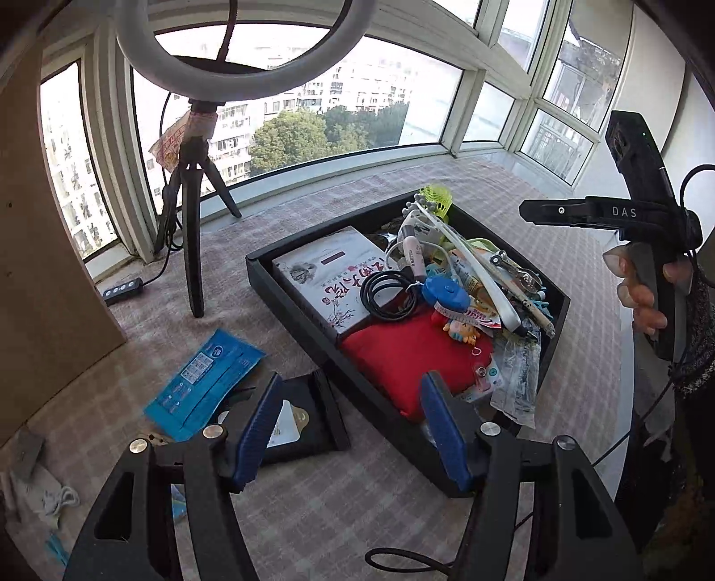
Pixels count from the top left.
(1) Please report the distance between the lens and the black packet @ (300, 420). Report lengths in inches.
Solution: The black packet @ (300, 420) lies at roughly 8.6 in from the camera.
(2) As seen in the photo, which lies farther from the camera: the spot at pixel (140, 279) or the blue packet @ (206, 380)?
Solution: Comparing the spot at pixel (140, 279) with the blue packet @ (206, 380), the object at greater depth is the spot at pixel (140, 279).
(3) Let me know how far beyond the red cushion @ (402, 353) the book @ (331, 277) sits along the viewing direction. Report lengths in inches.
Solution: The offset in depth of the book @ (331, 277) relative to the red cushion @ (402, 353) is 2.2 in.
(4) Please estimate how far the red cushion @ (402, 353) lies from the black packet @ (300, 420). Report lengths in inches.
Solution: distance from the red cushion @ (402, 353) to the black packet @ (300, 420) is roughly 4.2 in
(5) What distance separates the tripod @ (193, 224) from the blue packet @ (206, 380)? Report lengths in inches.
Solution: The Euclidean distance from the tripod @ (193, 224) to the blue packet @ (206, 380) measures 6.1 in.
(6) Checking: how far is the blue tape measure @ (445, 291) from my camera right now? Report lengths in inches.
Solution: The distance between the lens and the blue tape measure @ (445, 291) is 9.8 in.
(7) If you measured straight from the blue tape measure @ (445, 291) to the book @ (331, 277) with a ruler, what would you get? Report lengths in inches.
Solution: distance from the blue tape measure @ (445, 291) to the book @ (331, 277) is roughly 4.6 in
